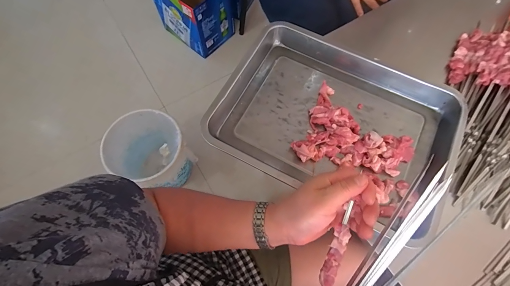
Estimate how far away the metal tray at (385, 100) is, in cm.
45.6
